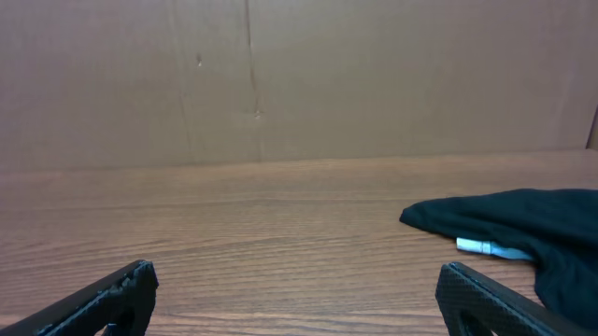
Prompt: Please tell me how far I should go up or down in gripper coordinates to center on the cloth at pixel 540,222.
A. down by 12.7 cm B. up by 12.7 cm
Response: A

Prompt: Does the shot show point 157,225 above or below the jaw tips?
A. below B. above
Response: B

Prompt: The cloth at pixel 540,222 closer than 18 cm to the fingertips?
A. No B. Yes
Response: A

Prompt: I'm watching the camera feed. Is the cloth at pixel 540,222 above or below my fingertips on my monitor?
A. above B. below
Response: A

